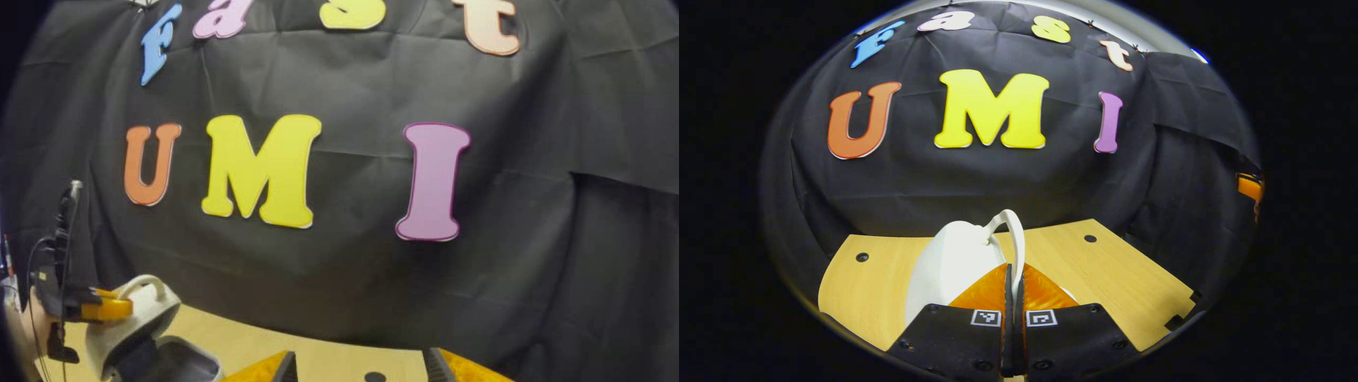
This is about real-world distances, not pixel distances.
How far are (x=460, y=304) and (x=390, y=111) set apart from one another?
0.58m

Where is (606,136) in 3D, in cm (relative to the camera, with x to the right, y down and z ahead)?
(69.0, -20.5, 62.4)

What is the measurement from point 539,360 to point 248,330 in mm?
904

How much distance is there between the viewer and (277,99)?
0.80 meters

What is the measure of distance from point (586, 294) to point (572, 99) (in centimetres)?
61.7

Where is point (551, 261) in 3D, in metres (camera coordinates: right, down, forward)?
(0.575, 0.192, 0.715)

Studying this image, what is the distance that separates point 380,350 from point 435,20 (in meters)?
1.03

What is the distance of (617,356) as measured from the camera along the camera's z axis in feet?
1.49

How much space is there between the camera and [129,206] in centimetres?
92.6

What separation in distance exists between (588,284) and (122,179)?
1.50 metres

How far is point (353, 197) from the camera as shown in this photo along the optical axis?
771 millimetres

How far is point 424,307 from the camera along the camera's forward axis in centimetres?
76.1

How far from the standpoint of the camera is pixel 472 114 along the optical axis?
721 mm

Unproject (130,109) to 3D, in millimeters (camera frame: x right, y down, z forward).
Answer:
(-737, -366, 935)

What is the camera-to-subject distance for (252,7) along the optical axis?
81.7 centimetres

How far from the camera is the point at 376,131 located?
29.80 inches

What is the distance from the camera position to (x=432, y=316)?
758mm

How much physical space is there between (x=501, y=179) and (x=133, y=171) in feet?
3.61
